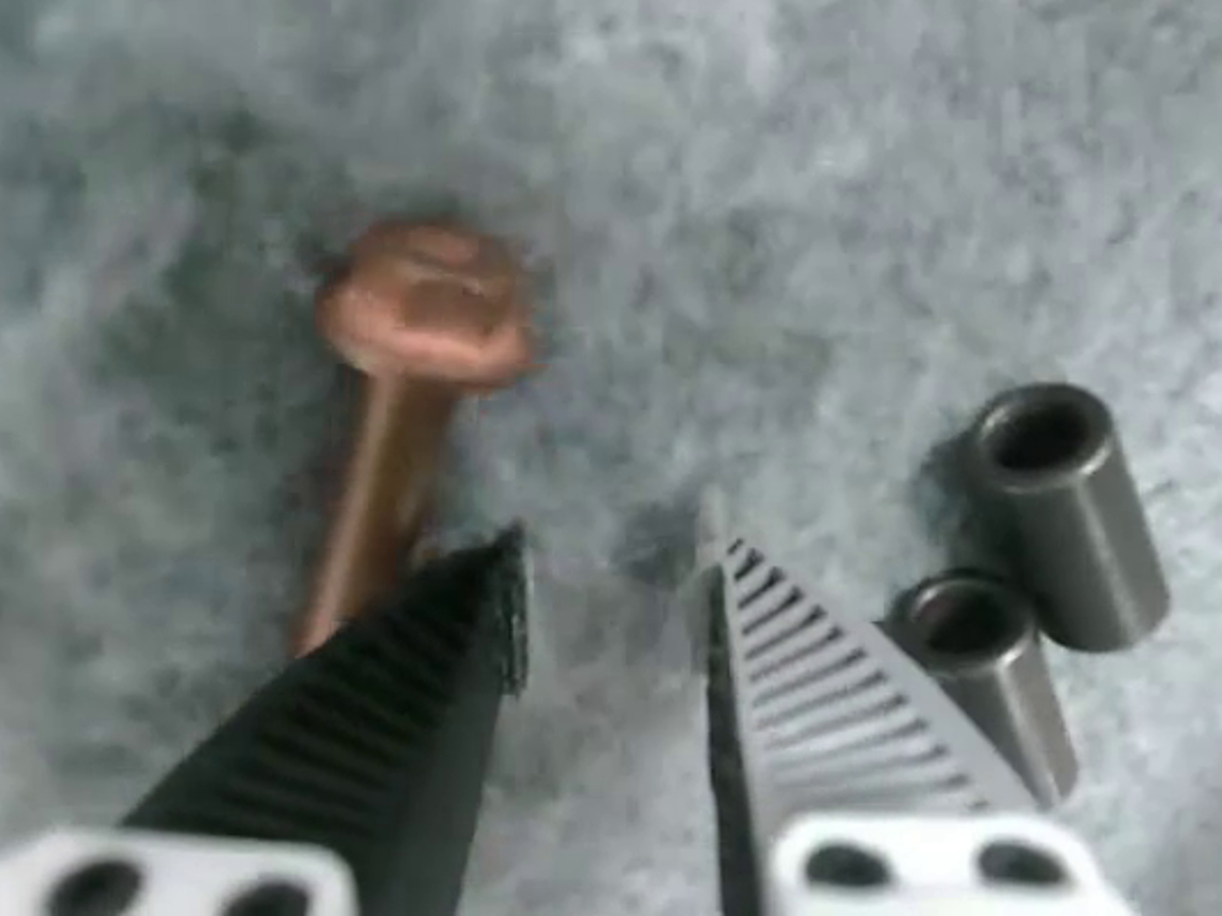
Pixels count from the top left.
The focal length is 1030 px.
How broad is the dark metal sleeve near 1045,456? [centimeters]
1.6 cm
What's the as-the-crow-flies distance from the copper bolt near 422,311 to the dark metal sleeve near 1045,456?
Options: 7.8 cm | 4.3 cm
7.8 cm
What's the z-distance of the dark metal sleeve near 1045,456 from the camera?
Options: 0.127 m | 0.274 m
0.127 m
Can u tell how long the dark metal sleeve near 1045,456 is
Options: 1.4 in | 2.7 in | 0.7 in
1.4 in
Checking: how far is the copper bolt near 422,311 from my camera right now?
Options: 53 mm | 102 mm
102 mm
